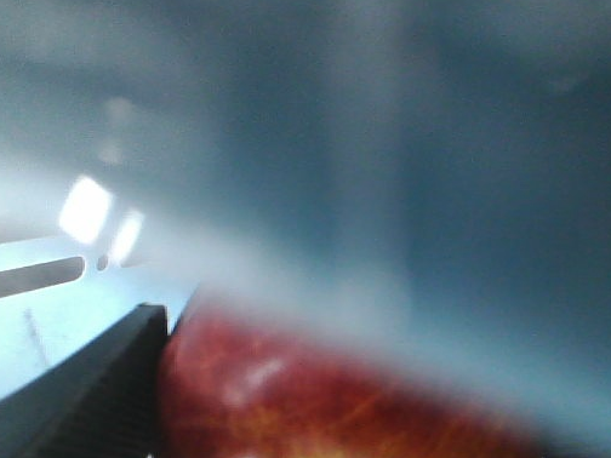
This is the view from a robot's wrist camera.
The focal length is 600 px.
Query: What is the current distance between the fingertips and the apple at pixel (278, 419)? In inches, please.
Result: 1.7 in
